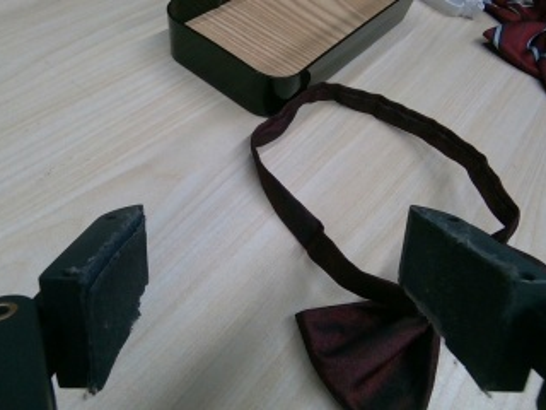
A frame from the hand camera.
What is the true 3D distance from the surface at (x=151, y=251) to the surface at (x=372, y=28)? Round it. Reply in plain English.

Between the surface at (x=151, y=251) and the surface at (x=372, y=28), the distance is 22 centimeters.

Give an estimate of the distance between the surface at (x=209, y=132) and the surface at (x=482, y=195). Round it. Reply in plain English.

Taking depth into account, the surface at (x=209, y=132) and the surface at (x=482, y=195) are 15 centimeters apart.

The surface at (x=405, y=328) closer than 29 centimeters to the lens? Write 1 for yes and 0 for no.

1

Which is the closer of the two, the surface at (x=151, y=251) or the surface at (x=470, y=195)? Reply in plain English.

The surface at (x=151, y=251) and the surface at (x=470, y=195) differ in depth, and the closer of them is the surface at (x=151, y=251).

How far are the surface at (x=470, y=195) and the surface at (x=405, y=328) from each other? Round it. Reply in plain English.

The actual distance between the surface at (x=470, y=195) and the surface at (x=405, y=328) is close to 11 centimeters.

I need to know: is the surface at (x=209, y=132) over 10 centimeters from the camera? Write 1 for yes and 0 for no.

1

